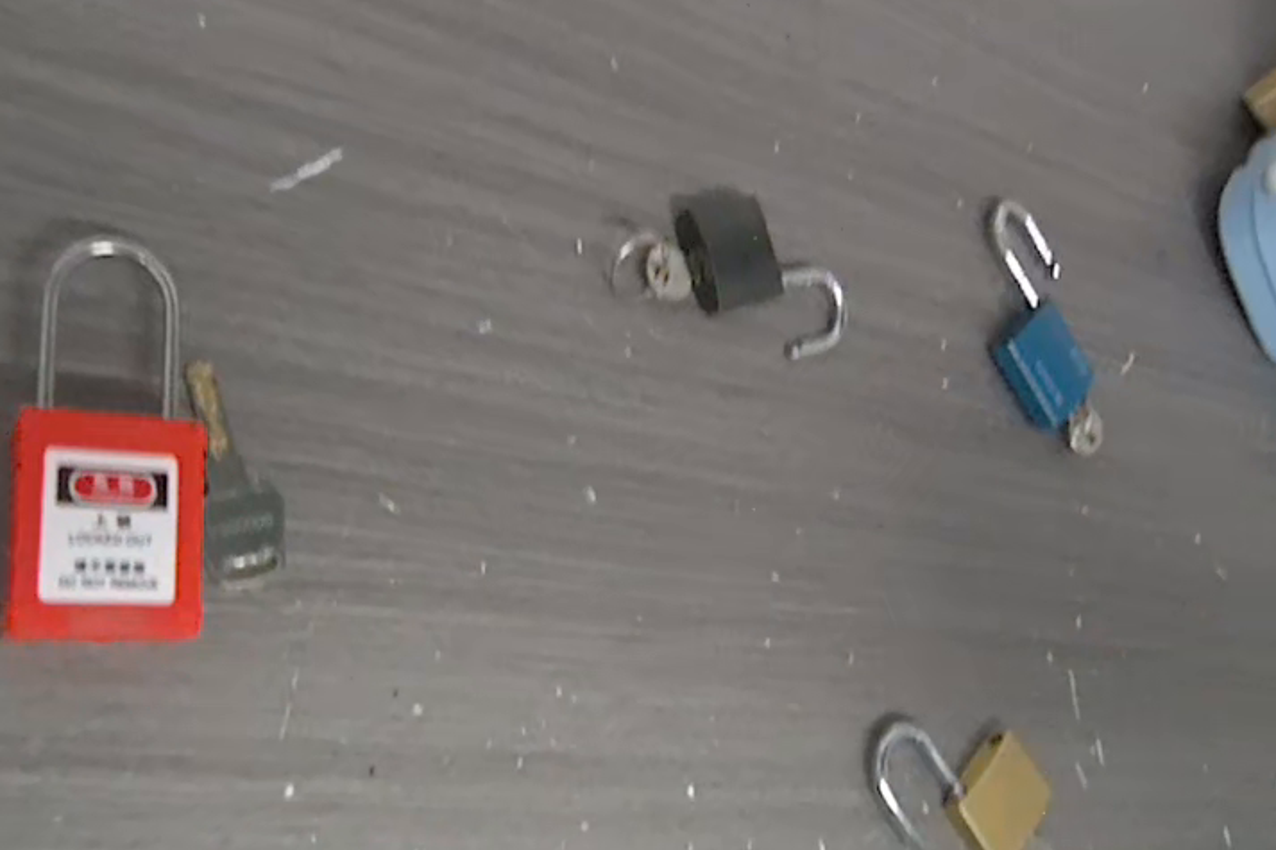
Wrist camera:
Input: Give me the longest visible dimension of the red padlock @ <104, 473>. Round it. Say it as you would aloud.
Output: Nine centimetres
Input: What is the depth value of the black padlock @ <725, 242>? Round it. Say it as you would aloud.
Output: Thirty-eight centimetres
Input: Find the real distance, not the image one, between the black padlock @ <725, 242> and the key @ <247, 518>. Round it. Say it as you would aloud.
Output: Seventeen centimetres
